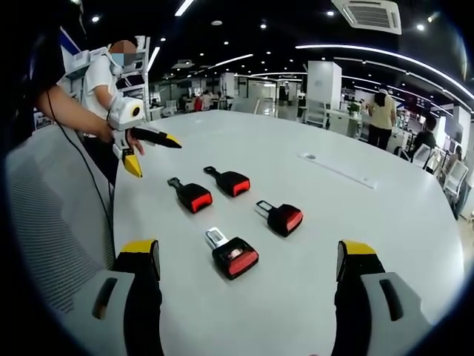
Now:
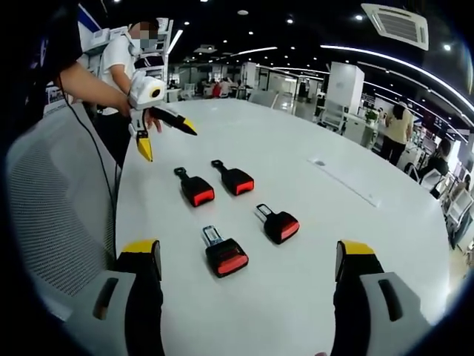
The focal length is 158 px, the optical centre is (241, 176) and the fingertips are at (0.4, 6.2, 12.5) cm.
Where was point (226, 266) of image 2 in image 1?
[235, 266]
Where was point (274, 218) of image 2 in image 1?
[276, 212]
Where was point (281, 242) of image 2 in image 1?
[287, 234]
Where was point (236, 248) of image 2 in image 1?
[244, 245]
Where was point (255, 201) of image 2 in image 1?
[254, 199]
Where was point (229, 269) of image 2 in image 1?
[240, 268]
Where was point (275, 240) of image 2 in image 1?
[281, 233]
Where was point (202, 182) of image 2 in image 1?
[198, 188]
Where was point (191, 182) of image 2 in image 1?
[187, 189]
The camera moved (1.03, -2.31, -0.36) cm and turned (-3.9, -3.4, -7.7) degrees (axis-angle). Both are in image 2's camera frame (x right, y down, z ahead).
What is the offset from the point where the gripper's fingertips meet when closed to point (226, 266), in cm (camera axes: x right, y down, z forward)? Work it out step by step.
Match in image 1: (235, 266)
Lens distortion: too large to triangulate
Depth ~ 18.8 cm
Right of the camera ~ -2.1 cm
Down from the camera ~ 12.2 cm
Offset = (right, down, depth) - fingertips = (-2.1, 12.2, 18.8) - (0.4, 6.2, 12.5) = (-2.5, 6.0, 6.3) cm
Between the fingers? no
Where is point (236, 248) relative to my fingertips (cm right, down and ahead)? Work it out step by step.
Match in image 1: (244, 245)
Lens distortion: too large to triangulate
Depth ~ 21.1 cm
Right of the camera ~ -0.7 cm
Down from the camera ~ 10.3 cm
Offset = (right, down, depth) - fingertips = (-0.7, 10.3, 21.1) - (0.4, 6.2, 12.5) = (-1.1, 4.1, 8.6) cm
Between the fingers? no
